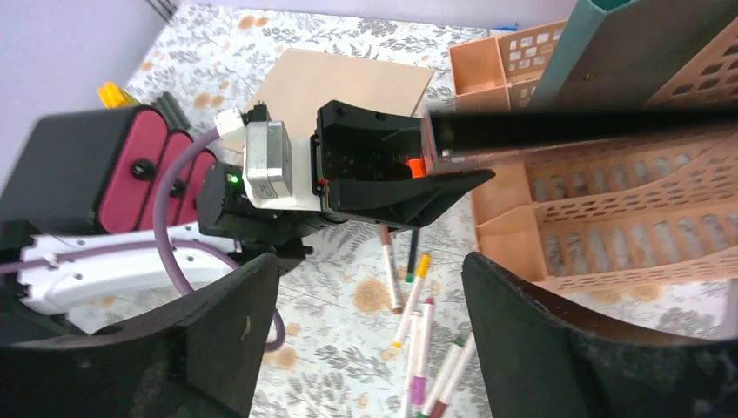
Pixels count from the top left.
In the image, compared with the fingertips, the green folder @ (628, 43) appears higher.
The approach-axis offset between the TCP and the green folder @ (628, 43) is 18 centimetres.
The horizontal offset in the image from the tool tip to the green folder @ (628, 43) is 18 centimetres to the right.
